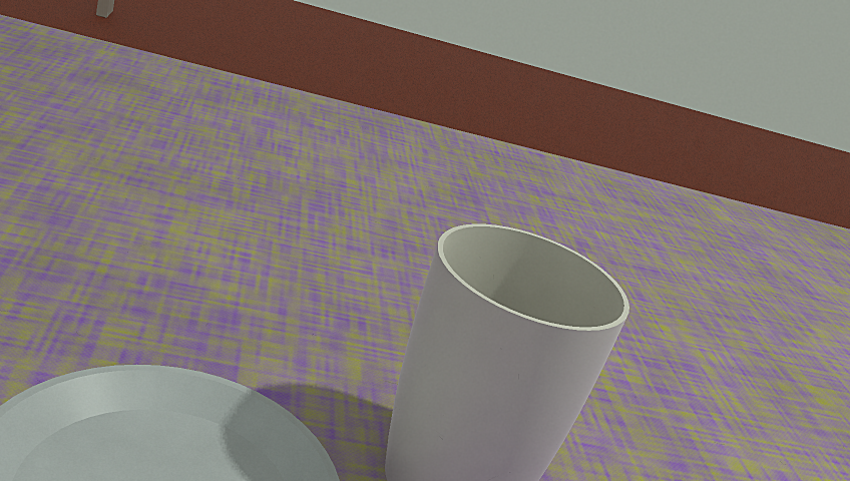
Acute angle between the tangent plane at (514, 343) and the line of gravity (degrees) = 0
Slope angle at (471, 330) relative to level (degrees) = 89
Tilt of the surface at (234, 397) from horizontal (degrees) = 37
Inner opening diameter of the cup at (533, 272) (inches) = 3.7
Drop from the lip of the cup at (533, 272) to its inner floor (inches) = 5.2
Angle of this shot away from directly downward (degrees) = 66
